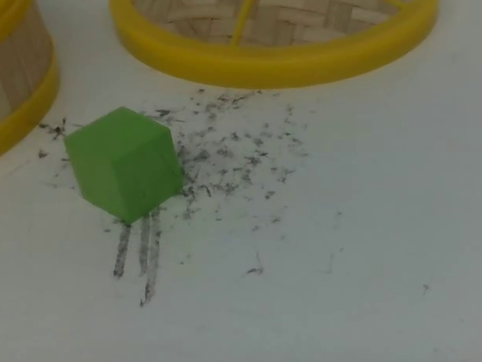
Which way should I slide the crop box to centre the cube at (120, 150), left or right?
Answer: left
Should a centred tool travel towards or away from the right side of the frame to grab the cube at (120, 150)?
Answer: away from
